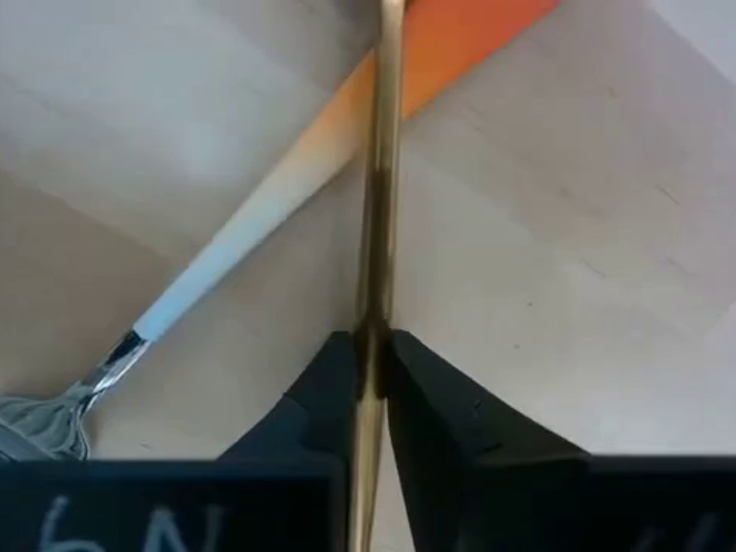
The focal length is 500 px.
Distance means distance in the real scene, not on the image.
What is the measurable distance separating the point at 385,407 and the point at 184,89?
81 mm

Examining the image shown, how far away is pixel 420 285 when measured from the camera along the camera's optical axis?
0.115 metres

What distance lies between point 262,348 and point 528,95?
79 mm

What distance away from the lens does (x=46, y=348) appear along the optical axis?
10.8cm

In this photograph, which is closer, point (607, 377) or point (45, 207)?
point (45, 207)

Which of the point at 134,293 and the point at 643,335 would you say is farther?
the point at 643,335

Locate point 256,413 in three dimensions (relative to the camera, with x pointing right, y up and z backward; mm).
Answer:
(-27, -34, -121)

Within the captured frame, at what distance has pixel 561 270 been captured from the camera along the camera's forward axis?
119mm

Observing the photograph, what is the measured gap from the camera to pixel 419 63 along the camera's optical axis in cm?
9.7

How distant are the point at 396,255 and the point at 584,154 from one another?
1.80 inches

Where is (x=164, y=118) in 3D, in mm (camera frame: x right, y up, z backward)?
(-40, 31, -96)

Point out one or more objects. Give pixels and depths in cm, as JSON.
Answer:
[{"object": "thin gold utensil", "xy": [379, 184], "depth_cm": 10.2}, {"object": "red-orange-handled fork", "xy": [305, 154], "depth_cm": 10.0}]

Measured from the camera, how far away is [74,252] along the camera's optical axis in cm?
10.2

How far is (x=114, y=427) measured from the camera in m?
0.117

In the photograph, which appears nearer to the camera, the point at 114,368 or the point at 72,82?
the point at 72,82

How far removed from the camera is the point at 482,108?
10.3 cm

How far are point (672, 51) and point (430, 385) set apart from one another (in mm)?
85

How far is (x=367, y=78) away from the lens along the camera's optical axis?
0.319 ft
